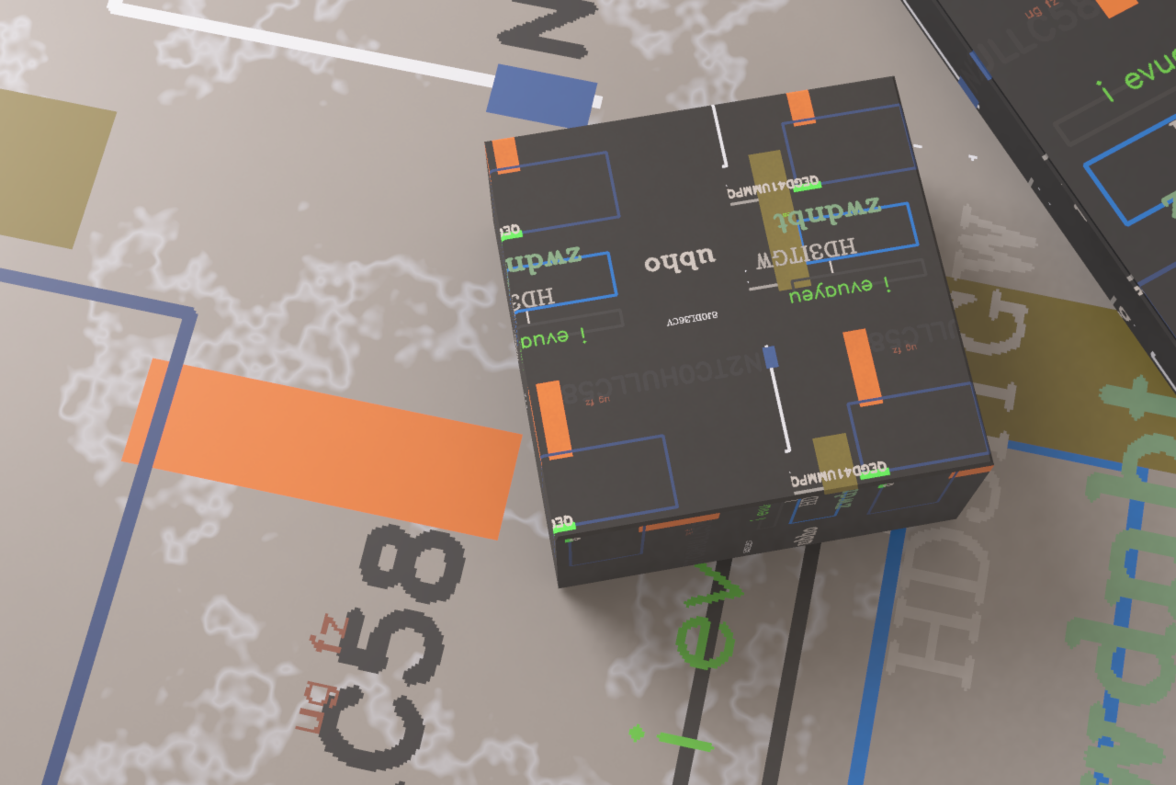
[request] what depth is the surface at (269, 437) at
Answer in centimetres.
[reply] 48.5
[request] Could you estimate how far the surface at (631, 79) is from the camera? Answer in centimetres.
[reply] 51.7
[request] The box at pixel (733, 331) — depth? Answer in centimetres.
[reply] 44.2
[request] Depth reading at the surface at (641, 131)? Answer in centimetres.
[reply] 45.9
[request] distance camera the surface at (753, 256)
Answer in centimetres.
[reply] 44.8
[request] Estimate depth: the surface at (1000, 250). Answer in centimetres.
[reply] 50.1
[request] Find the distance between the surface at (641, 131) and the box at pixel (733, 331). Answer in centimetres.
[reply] 5.5
